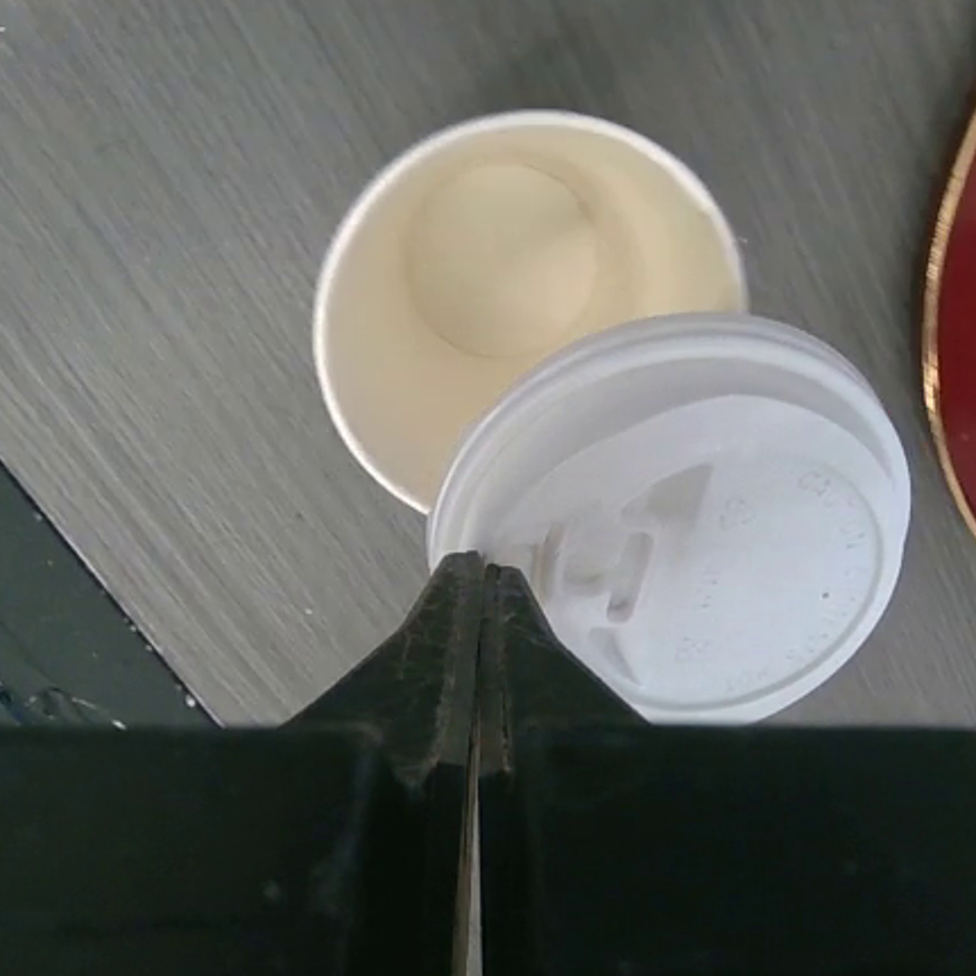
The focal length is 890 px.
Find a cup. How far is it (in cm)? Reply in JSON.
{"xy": [521, 234], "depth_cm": 27.2}
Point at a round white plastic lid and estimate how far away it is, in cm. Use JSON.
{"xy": [691, 478], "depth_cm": 14.2}
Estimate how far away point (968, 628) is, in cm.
34.4
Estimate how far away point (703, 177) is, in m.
0.275
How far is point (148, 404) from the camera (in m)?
0.294
